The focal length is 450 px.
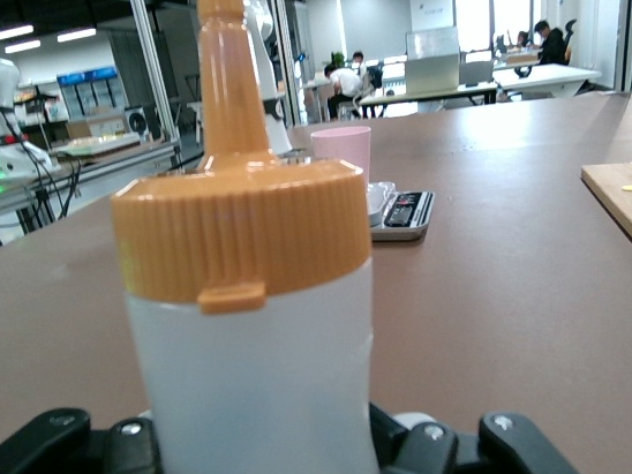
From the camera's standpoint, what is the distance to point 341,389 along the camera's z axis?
3.58 inches

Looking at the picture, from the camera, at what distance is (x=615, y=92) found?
1463 millimetres

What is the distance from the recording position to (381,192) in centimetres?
59.1

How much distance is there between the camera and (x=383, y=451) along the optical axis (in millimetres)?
113

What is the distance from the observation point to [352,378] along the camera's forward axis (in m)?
0.093

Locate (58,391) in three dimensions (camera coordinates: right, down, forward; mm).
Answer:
(-191, 114, 335)

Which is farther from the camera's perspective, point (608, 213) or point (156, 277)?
point (608, 213)

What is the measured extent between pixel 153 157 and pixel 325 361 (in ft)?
6.696

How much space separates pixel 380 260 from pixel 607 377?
242 mm

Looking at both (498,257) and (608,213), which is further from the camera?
(608,213)

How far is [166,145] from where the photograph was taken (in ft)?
6.698

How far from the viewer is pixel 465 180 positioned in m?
0.710

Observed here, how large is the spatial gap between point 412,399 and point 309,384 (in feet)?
0.689

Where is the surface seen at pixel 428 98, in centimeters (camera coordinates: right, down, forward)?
(68.5, -84.2, 267.1)

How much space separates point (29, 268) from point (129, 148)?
154.9cm

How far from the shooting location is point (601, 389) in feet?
0.841
